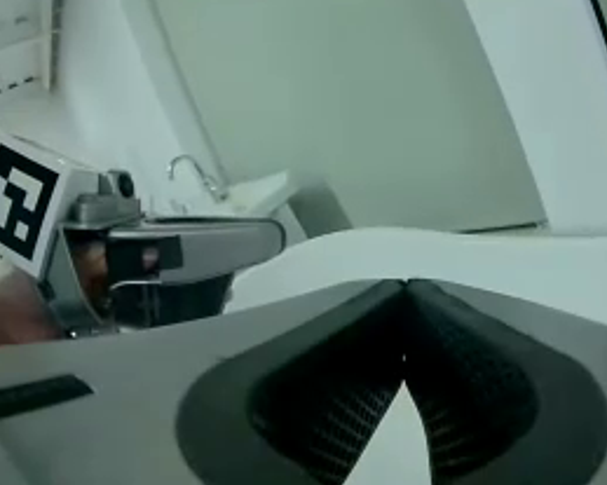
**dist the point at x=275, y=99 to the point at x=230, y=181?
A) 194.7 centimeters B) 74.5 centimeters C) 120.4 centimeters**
B

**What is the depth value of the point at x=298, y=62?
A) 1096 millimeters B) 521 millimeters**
A

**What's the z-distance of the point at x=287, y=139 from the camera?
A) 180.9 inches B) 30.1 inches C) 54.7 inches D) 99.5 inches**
C

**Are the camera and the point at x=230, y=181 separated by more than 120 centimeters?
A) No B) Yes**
B

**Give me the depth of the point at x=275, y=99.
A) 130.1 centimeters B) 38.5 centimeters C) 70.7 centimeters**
A

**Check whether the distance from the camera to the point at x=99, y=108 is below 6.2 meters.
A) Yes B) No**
A

